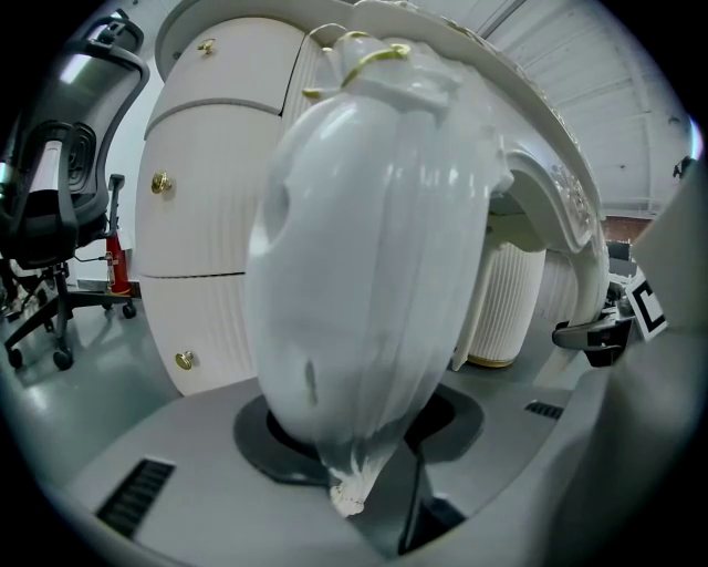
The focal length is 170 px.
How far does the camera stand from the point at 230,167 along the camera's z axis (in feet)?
0.623

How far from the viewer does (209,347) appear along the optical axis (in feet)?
0.727

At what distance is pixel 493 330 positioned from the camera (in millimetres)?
376

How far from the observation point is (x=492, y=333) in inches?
14.92

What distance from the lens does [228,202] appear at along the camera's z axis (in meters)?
0.202

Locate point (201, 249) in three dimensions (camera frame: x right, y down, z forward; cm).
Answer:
(-22.9, -4.8, 19.7)

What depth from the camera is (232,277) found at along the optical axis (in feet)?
0.742

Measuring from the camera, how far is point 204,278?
20.5cm

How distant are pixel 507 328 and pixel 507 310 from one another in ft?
0.212

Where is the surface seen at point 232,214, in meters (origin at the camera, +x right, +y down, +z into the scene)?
(-0.183, -0.101, 0.209)

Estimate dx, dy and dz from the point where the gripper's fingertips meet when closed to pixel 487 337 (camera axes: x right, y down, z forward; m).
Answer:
(0.363, 0.103, 0.272)

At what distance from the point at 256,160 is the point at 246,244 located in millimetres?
137

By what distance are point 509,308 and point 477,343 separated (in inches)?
5.27

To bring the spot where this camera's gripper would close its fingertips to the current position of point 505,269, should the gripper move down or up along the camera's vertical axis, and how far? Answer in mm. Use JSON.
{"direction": "up", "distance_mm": 82}

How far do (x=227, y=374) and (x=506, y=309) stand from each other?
669 millimetres

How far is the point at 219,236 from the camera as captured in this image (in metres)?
0.206

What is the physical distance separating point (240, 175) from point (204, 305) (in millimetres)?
210

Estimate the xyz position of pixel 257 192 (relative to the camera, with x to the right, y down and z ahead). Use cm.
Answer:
(-15.1, -13.9, 22.1)

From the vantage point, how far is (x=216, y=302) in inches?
8.62
